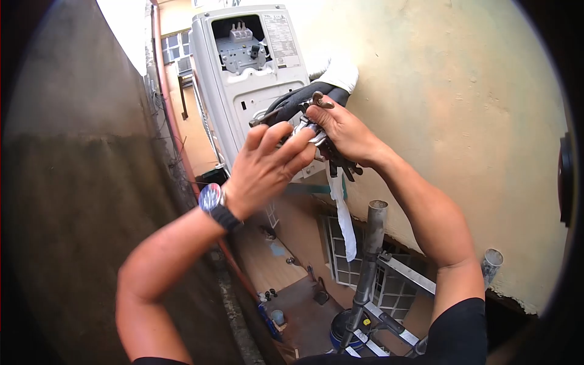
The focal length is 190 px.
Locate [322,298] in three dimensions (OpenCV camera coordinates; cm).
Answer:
(70.2, 236.2, 313.7)

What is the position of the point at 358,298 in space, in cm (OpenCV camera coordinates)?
(29.9, 49.9, 63.0)

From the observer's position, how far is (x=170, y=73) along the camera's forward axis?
195.7 centimetres

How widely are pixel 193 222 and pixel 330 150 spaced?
250mm

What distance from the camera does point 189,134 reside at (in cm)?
217.3

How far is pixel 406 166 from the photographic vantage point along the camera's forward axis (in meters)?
0.23

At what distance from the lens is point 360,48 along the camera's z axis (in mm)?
351

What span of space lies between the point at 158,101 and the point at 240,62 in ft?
7.31

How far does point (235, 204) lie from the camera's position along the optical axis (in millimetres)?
255

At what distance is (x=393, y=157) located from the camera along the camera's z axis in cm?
23.3

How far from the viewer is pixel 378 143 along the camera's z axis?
0.24 meters

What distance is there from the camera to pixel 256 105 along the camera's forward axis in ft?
1.12

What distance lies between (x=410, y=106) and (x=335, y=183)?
0.829ft

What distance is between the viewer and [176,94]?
203.8 cm

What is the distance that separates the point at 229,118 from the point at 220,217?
0.611 ft

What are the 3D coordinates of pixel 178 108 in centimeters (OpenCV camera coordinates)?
(-147.4, -97.1, 211.0)
